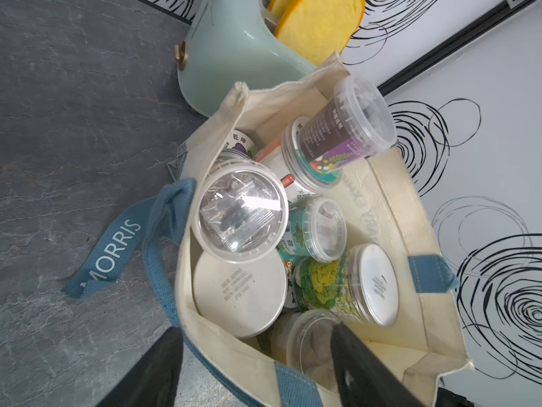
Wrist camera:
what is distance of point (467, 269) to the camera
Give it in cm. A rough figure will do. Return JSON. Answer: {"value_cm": 66}
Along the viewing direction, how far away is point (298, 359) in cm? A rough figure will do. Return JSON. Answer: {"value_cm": 23}
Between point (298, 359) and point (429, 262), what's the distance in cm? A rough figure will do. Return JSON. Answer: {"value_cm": 18}
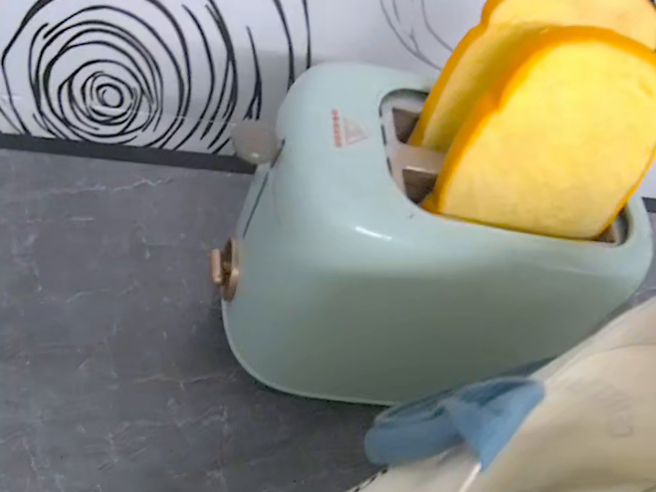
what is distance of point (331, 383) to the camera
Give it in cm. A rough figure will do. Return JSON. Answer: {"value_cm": 42}
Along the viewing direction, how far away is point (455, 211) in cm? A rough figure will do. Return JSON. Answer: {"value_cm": 37}
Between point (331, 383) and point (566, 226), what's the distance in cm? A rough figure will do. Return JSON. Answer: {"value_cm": 16}
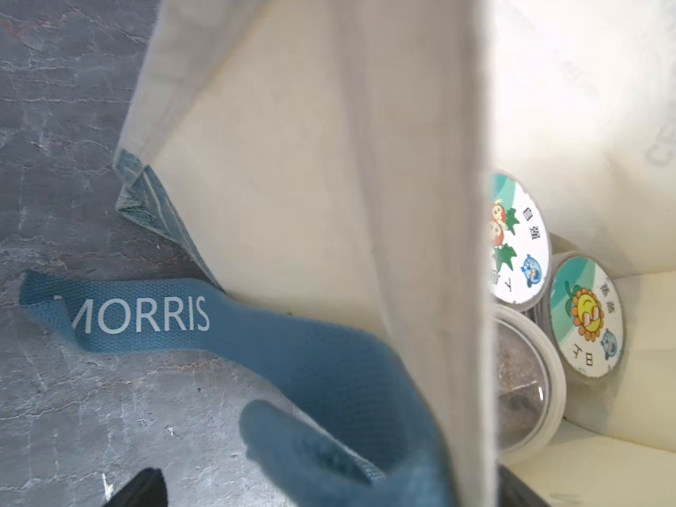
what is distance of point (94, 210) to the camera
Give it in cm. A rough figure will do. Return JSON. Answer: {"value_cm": 20}
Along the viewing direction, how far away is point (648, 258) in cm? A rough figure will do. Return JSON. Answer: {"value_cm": 26}
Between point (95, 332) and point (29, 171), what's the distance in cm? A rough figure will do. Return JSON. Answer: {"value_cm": 9}
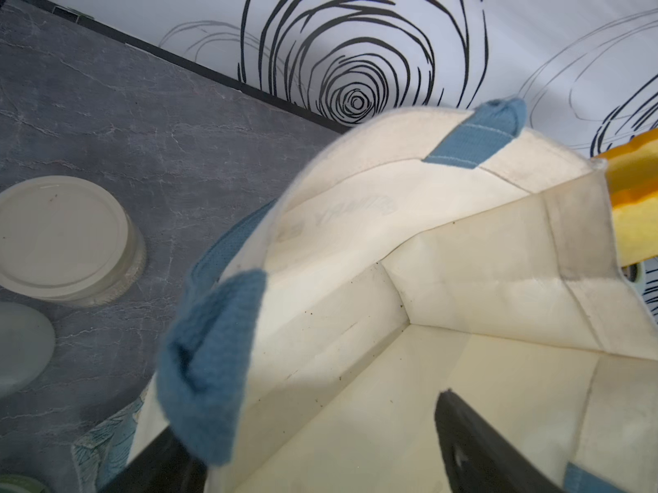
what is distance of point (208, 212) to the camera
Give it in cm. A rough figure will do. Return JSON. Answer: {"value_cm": 29}
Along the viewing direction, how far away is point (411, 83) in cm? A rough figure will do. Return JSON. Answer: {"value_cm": 37}
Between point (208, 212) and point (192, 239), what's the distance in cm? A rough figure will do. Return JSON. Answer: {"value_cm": 3}
